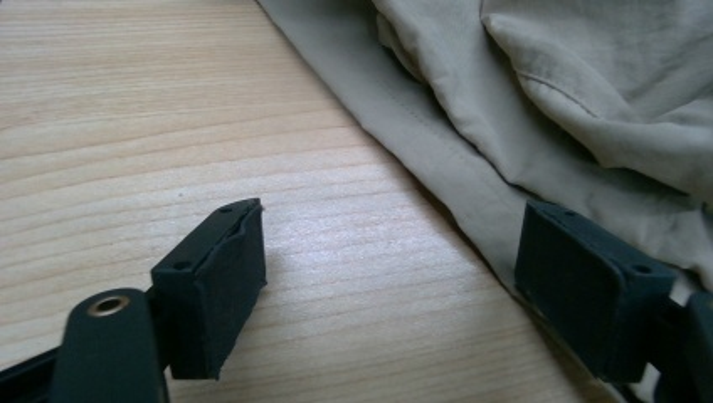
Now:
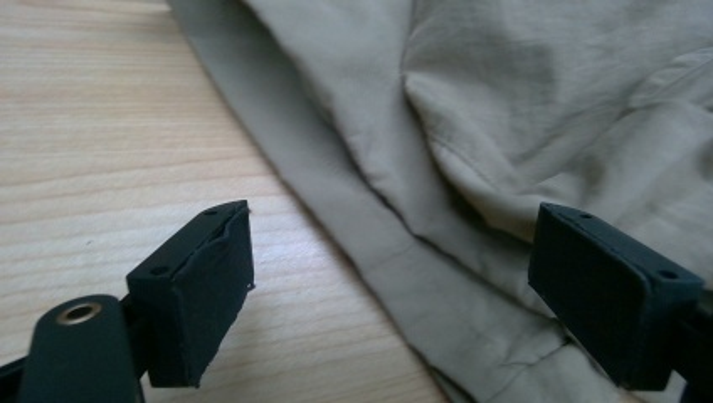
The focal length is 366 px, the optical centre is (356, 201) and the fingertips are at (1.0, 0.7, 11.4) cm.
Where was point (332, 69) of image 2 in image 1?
[414, 6]
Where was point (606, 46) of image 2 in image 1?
out of view
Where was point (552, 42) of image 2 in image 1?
out of view
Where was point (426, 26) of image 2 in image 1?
out of view
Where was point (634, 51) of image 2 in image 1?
out of view
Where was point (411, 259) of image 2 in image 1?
[508, 207]
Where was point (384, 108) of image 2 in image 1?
[466, 52]
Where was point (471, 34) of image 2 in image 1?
out of view
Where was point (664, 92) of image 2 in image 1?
out of view
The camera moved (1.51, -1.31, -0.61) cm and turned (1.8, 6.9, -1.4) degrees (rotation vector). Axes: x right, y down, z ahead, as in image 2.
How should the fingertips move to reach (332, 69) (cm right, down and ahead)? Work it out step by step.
Match in image 1: (414, 6)
Lens distortion: small
Without the rotation = (414, 6) rotated by (-1.8, -6.9, 1.4) degrees = (373, 24)
Parallax in y = 24 − 69 = -45 px
Pixels from centre = 24 − 201 = -177 px
Depth = (focal length × move down − pixels from centre × move ahead) / parallax = (366 × (-1.31) − (-177) × (-0.61)) / (-45) = (-479.46 − 107.97) / (-45) = -587.43 / (-45) = 13.1 cm
Right of the camera = (x − centre x) × depth / focal length = (332 − 356) × 13.1 / 366 = -0.9 cm
Down from the camera = (y − centre y) × depth / focal length = (69 − 201) × 13.1 / 366 = -4.7 cm
From the fingertips = (right, down, depth) − fingertips = (-0.9, -4.7, 13.1) − (1.0, 0.7, 11.4) = (-1.9, -5.4, 1.7) cm
Between the fingers? no
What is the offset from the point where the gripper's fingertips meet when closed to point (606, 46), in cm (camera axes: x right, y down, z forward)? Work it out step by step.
Match in image 1: out of view, so can't triangulate
Depth ≈ 13.6 cm
Right of the camera ≈ 9.4 cm
Down from the camera ≈ -5.9 cm
From the fingertips = (right, down, depth) − fingertips = (9.4, -5.9, 13.6) − (1.0, 0.7, 11.4) = (8.4, -6.6, 2.2) cm
Between the fingers? no
